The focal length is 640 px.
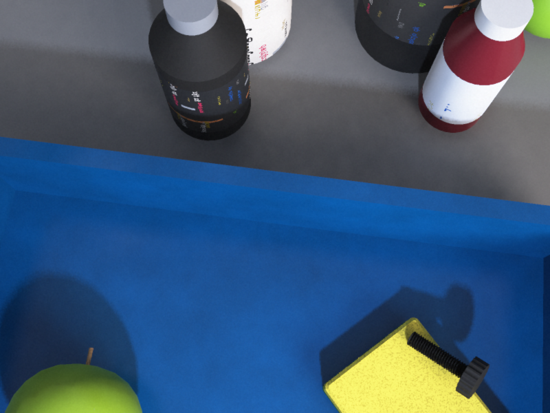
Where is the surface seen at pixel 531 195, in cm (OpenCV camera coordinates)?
(18.5, -0.8, 46.4)

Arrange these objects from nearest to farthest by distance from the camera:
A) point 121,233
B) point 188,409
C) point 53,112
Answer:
1. point 188,409
2. point 121,233
3. point 53,112

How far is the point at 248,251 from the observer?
447 millimetres

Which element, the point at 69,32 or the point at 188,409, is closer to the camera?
the point at 188,409

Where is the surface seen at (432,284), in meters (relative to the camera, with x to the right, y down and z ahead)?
(0.108, 0.054, 0.441)

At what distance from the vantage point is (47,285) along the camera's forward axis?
0.44 meters

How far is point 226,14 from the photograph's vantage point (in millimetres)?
386

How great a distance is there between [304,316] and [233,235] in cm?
7.5

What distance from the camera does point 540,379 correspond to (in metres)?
0.42

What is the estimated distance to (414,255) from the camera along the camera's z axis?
0.45 meters

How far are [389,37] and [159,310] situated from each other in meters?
0.25

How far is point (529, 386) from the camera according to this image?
421 millimetres

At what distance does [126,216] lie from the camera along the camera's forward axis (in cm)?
45.4

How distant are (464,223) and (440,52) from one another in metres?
0.12

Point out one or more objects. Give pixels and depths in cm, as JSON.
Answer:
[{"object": "bottle", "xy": [202, 66], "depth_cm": 38.4}, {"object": "bolt", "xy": [452, 365], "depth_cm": 38.4}]

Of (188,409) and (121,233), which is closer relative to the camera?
(188,409)

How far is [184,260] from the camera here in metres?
0.45

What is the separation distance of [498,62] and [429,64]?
96 millimetres
